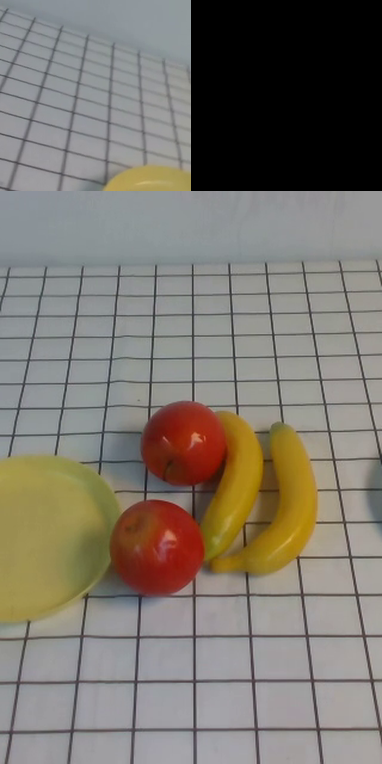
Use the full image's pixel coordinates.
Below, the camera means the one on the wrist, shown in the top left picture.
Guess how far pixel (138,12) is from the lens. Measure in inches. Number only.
30
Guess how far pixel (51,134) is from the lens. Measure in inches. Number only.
21
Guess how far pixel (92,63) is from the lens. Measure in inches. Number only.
27
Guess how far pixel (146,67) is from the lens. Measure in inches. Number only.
29
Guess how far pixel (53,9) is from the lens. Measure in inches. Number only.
30
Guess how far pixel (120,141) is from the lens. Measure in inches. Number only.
22
